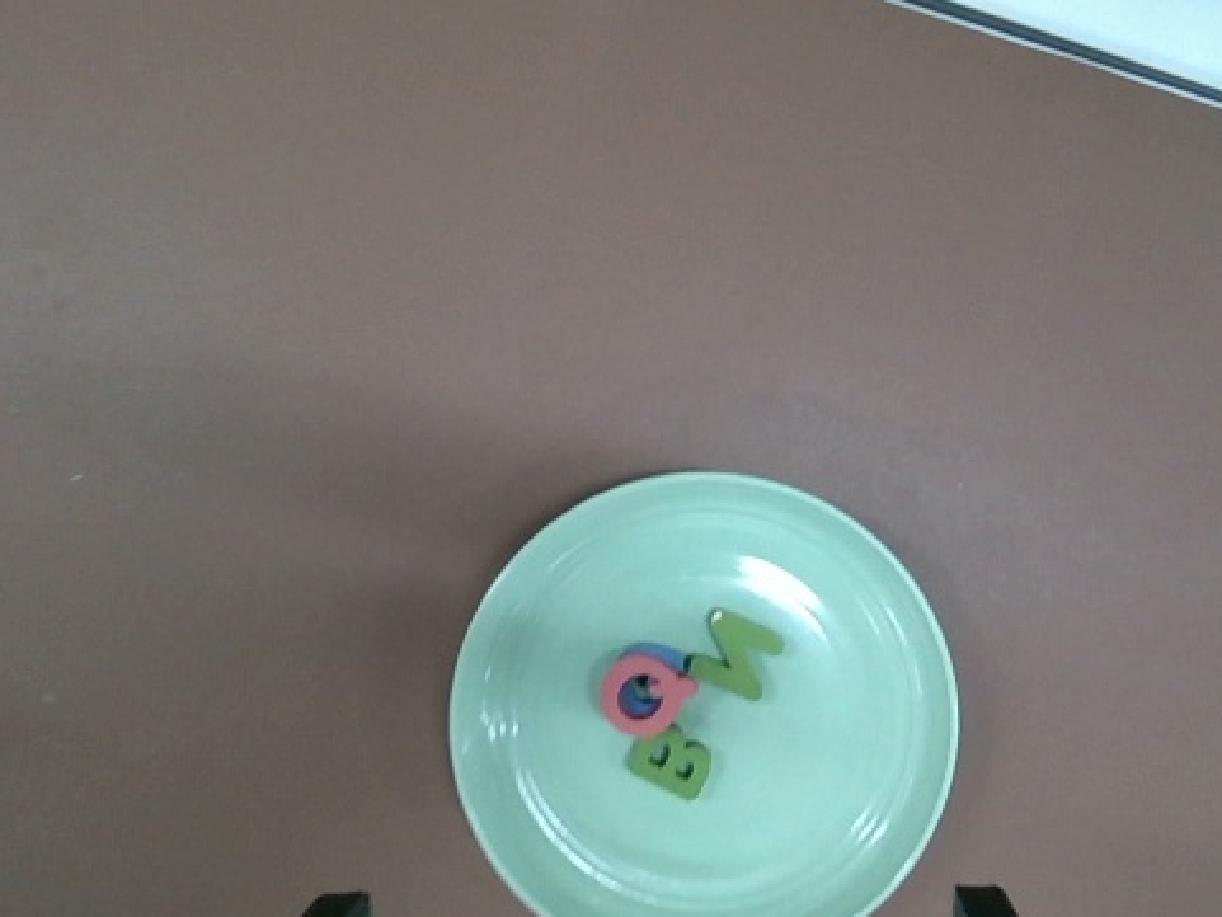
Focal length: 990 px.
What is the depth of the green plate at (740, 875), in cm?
38.5
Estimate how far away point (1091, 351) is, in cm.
40.3
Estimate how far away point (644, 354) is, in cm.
39.9
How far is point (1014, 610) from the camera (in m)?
0.408
